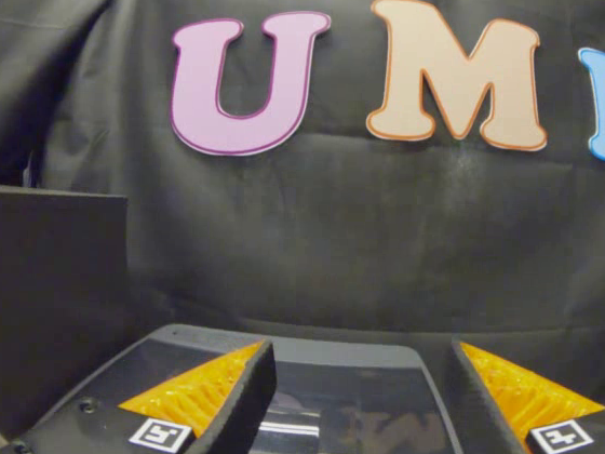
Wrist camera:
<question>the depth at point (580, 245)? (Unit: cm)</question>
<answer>Approx. 53.0 cm.</answer>
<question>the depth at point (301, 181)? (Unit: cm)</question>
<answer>Approx. 57.7 cm.</answer>
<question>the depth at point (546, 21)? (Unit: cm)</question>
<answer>Approx. 47.9 cm.</answer>
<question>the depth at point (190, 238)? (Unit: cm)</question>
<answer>Approx. 63.6 cm.</answer>
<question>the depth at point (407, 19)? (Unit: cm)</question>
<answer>Approx. 48.4 cm.</answer>
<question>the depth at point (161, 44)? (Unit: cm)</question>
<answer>Approx. 59.9 cm.</answer>
